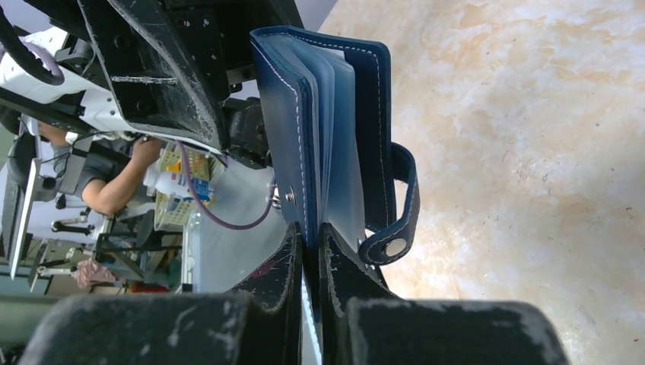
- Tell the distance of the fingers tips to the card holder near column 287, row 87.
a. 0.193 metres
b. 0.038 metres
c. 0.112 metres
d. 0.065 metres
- d.
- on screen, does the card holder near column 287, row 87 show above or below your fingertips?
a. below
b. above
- b.
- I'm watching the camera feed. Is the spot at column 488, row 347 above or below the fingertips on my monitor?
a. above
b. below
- b.
